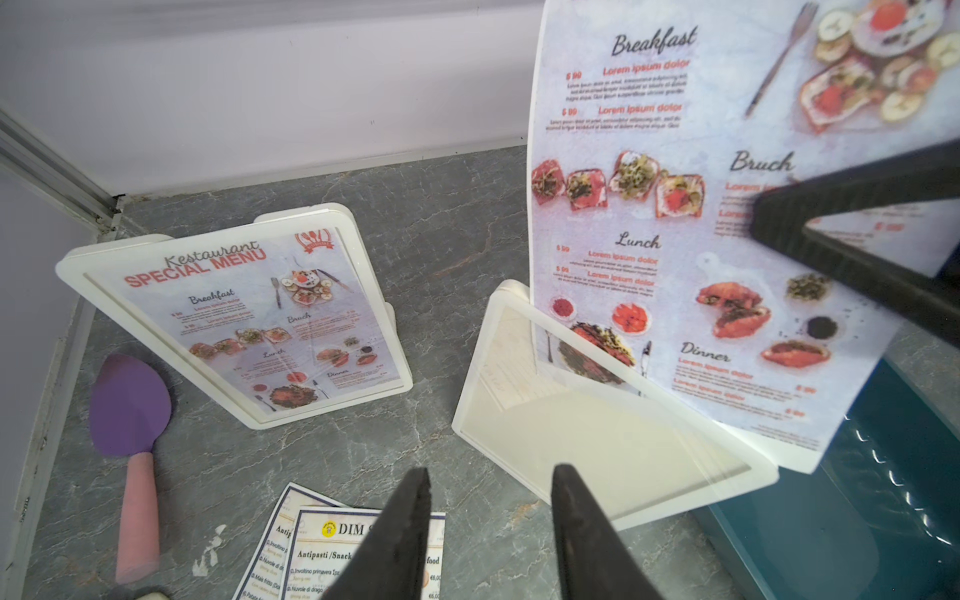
The z-distance from the camera to the back menu holder located at (x=233, y=322) is 9.8 in.
Compared with the fingertips, the back menu holder located at (x=233, y=322) sits off to the side by 7.3 in left.
